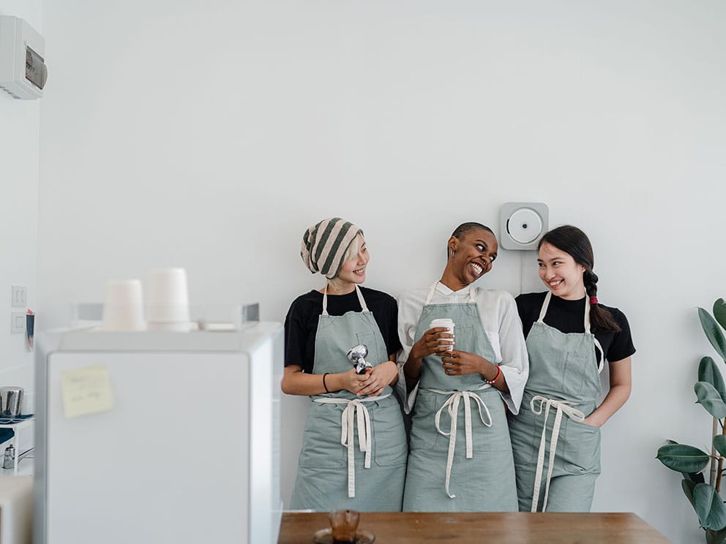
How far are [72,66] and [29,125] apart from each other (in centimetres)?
31

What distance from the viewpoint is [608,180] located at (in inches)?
113

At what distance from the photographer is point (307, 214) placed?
2.82 meters

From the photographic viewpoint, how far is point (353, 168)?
283cm

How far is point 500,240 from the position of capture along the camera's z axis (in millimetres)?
2824

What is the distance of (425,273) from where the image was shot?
2.84 metres

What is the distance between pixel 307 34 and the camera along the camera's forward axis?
2822 millimetres

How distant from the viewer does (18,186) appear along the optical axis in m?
2.61

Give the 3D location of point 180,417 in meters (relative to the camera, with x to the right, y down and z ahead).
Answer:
(-0.34, 0.27, 1.25)

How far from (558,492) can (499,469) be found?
0.26m

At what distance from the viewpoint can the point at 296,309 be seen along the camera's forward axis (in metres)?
2.66

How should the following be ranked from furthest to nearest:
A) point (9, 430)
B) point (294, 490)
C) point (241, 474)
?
point (294, 490) → point (9, 430) → point (241, 474)

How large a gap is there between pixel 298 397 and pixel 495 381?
0.82 meters

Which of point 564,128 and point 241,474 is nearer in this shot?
point 241,474

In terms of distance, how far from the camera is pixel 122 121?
2.79 metres

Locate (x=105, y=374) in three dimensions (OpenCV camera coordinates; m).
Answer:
(-0.47, 0.19, 1.24)

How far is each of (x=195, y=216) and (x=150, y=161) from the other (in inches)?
11.6

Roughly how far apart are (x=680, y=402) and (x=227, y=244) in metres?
2.02

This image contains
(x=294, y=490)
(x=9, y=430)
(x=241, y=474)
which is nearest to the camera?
(x=241, y=474)

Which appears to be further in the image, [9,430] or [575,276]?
[575,276]

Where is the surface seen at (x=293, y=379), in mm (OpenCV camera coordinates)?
(-266, 411, 2586)

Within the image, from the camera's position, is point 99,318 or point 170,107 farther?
point 170,107

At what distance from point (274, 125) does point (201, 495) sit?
1.86 meters
